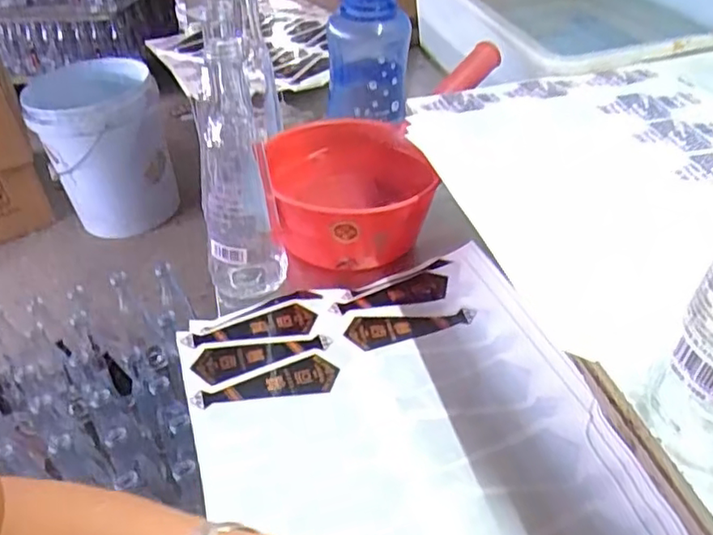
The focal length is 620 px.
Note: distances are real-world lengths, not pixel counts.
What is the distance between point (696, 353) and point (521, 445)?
18.6 cm

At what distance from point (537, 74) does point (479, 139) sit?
0.150 metres

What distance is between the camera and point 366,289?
560 millimetres

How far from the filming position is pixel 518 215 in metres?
0.566

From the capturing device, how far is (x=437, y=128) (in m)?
0.574

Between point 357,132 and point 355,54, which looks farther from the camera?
point 355,54

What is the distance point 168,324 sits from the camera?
0.957 metres

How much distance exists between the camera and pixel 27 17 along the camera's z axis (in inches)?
86.37

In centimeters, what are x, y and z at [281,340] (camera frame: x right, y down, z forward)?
(-6.1, 6.0, 50.1)

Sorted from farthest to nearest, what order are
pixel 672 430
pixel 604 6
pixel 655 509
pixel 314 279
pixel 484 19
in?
pixel 604 6, pixel 484 19, pixel 314 279, pixel 655 509, pixel 672 430

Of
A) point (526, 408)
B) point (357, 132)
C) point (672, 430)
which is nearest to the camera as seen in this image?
point (672, 430)

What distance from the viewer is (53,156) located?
5.212 feet

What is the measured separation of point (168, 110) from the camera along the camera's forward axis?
233.4 centimetres

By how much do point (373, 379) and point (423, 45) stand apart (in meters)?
0.744

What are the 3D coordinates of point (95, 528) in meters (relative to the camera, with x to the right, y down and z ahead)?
(-0.108, 0.108, 0.253)

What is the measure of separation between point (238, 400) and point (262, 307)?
0.337ft

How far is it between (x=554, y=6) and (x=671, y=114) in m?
0.682

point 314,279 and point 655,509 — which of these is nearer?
point 655,509

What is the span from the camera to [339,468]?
1.337ft

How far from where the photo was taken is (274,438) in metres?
0.421

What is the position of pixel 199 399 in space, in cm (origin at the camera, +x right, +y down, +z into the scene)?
(-11.4, 9.6, 44.7)

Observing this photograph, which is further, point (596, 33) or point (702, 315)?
point (596, 33)

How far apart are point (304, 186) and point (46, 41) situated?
1985 mm
